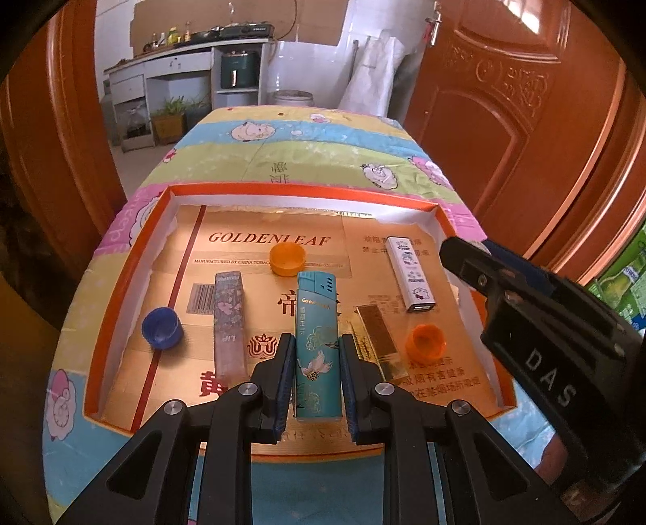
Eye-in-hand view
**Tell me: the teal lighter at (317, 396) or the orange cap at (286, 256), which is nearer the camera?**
The teal lighter.

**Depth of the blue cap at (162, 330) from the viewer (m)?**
0.145 m.

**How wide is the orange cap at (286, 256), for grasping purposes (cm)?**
2.9 cm.

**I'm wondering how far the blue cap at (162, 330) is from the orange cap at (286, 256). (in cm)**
11.4 cm.

